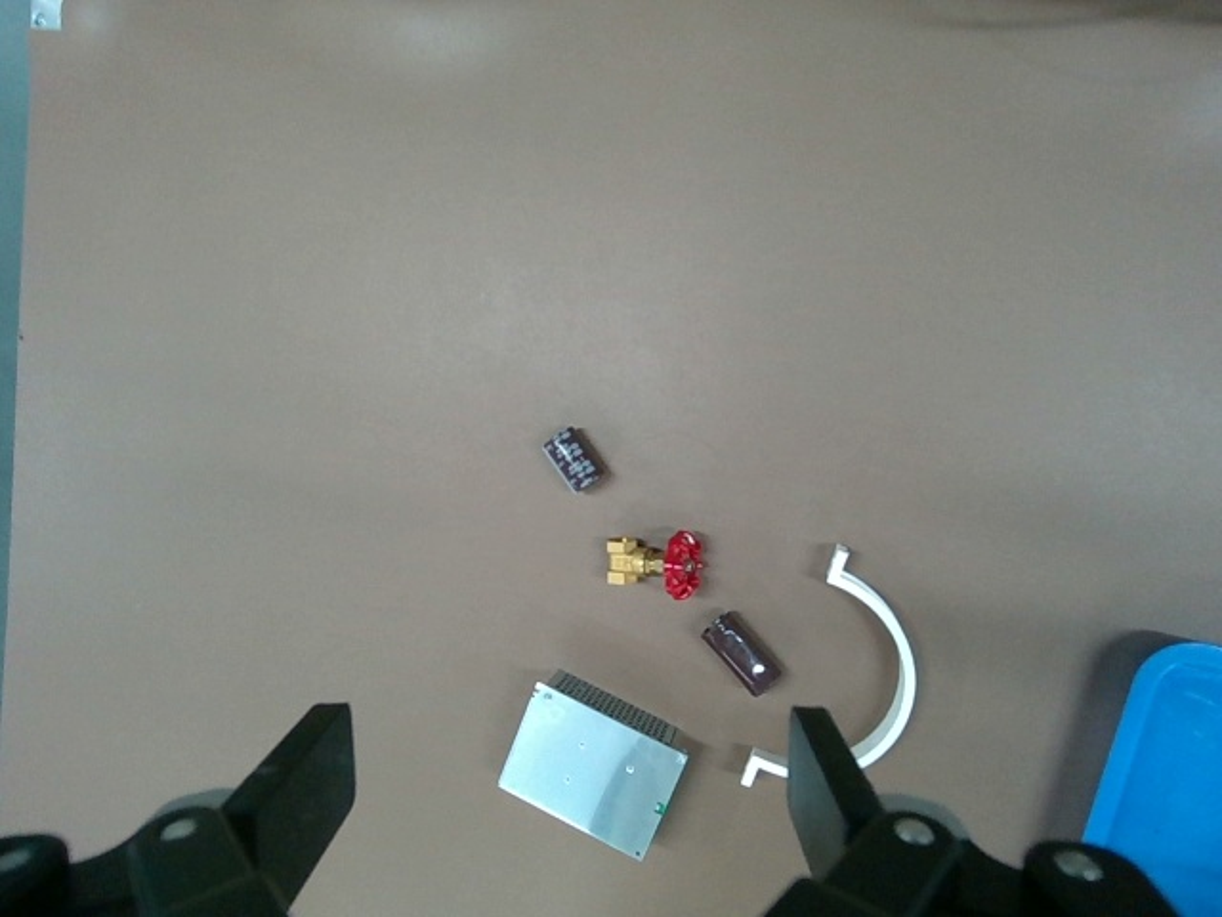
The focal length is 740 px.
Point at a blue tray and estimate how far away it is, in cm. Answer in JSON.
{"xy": [1156, 812], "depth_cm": 52.1}
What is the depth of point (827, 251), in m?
0.546
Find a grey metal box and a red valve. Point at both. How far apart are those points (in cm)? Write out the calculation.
Grey metal box: pixel (596, 763), depth ≈ 57.6 cm
Red valve: pixel (684, 549), depth ≈ 54.9 cm
Offset across the image ≈ 18.3 cm
Depth offset = 57.6 - 54.9 = 2.7 cm
Straight-line distance = √(offset across the image² + depth offset²) = √(18.3² + 2.7²) = 18.5 cm
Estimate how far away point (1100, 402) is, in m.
0.512
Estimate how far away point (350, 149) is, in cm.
62.6
